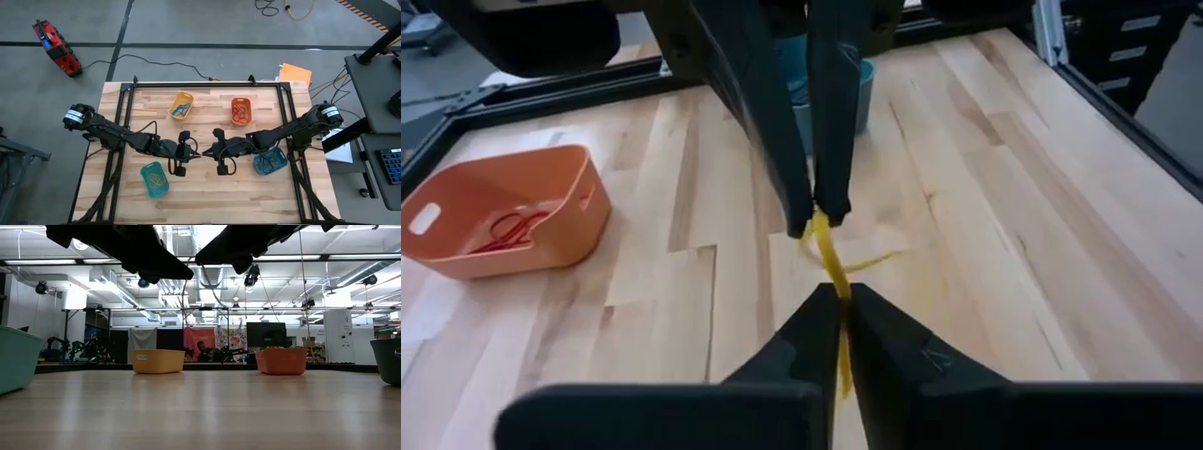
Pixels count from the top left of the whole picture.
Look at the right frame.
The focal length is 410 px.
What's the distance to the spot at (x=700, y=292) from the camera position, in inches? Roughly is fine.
Looks like 12 in.
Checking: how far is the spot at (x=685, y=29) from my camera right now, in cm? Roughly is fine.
Maybe 11 cm.
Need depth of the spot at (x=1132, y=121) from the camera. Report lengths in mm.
Estimated at 357 mm.
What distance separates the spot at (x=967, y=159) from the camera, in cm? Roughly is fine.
Roughly 36 cm from the viewpoint.
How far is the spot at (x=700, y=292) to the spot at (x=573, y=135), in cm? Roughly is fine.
Straight line: 32 cm.
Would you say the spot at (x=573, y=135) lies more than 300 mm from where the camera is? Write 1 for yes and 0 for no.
1
